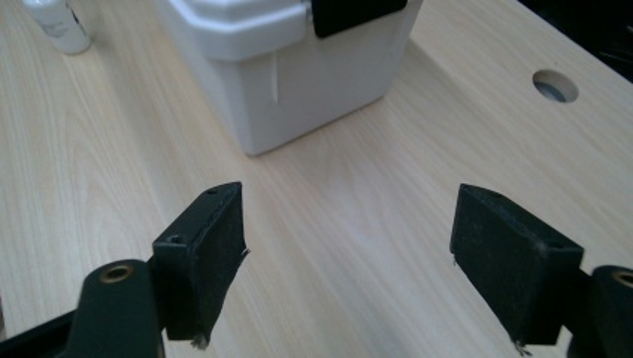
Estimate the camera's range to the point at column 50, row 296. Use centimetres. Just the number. 21.5
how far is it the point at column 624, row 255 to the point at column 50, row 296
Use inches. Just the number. 16.8
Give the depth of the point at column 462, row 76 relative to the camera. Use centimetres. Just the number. 34.7
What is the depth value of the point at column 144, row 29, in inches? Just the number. 13.6
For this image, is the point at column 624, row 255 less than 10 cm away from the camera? no
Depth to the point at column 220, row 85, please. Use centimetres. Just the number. 20.6
